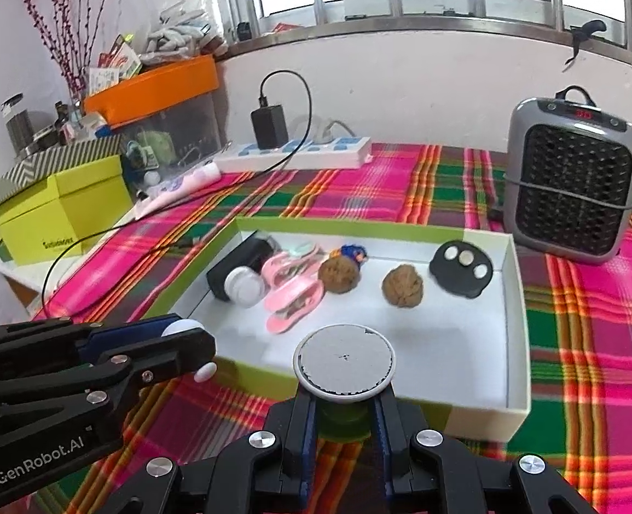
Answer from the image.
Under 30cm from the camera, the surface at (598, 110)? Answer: yes
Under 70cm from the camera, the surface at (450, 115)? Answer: yes
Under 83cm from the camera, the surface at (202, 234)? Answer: yes
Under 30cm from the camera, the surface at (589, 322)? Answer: yes
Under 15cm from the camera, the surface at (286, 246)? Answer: no
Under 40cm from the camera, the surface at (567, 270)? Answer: yes
